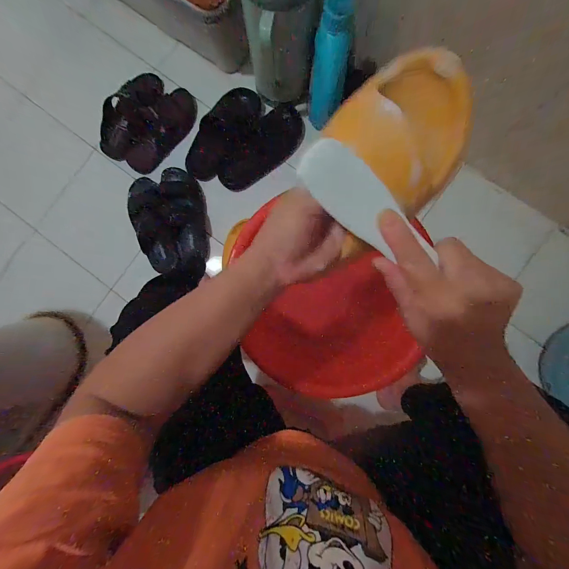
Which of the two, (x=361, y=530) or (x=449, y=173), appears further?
(x=361, y=530)

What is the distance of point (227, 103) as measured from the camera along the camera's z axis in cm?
74.2

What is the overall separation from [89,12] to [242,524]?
1.407 m

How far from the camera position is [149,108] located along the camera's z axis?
794 millimetres

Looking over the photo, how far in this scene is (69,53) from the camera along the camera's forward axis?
2.939 ft

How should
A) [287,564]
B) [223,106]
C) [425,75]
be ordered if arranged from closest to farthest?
[425,75]
[287,564]
[223,106]

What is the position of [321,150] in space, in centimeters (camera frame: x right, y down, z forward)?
(2.5, -9.0, 17.7)

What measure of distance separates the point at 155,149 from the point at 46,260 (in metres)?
0.466

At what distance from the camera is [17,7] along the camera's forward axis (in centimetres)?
76.9

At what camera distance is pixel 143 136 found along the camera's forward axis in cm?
80.3

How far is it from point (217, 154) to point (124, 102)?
1.001ft

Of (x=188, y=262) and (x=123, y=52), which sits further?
(x=123, y=52)

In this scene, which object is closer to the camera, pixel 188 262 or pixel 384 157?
pixel 384 157

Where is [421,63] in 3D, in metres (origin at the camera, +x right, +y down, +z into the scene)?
(0.101, -0.162, 0.194)

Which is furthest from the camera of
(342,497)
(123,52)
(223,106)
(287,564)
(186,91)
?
(123,52)

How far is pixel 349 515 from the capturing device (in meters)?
0.264

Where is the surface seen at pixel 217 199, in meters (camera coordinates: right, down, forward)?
(-0.196, -0.249, 0.777)

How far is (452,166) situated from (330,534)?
34.2cm

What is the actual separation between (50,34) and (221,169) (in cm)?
73.0

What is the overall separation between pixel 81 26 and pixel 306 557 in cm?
145.4

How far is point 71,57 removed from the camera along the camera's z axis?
905mm

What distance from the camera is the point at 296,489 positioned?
27.8cm

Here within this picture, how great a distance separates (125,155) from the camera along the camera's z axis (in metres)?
0.797
